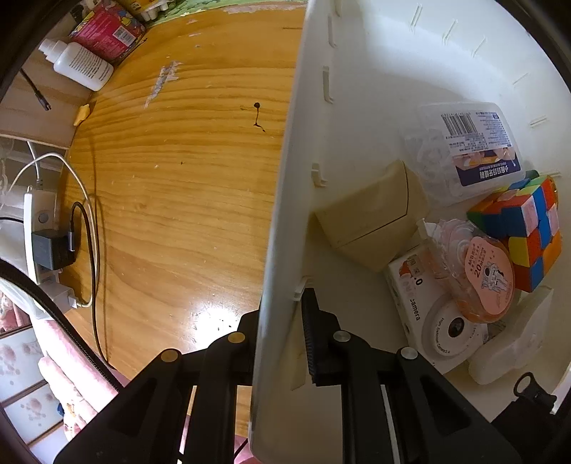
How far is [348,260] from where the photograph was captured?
169 mm

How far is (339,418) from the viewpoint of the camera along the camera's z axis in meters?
0.17

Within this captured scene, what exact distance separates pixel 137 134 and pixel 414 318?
1.091 feet

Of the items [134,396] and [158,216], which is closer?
[134,396]

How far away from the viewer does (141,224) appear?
200mm

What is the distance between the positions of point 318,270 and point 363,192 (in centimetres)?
7.1

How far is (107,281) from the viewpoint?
21.7cm

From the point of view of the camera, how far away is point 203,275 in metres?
0.19

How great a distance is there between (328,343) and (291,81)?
21.0 centimetres

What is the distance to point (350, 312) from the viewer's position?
171 mm

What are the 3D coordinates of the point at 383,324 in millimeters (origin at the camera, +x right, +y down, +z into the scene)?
(85, 72, 167)

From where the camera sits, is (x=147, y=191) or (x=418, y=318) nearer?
(x=418, y=318)

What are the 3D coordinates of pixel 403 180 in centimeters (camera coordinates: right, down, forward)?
(8.1, -4.0, 13.2)

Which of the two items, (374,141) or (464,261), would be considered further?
(374,141)

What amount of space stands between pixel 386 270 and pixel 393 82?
169 millimetres

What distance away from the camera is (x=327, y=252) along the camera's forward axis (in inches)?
6.73

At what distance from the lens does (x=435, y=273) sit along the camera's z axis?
12.7 centimetres

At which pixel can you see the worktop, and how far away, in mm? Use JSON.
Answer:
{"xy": [186, 186], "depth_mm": 190}
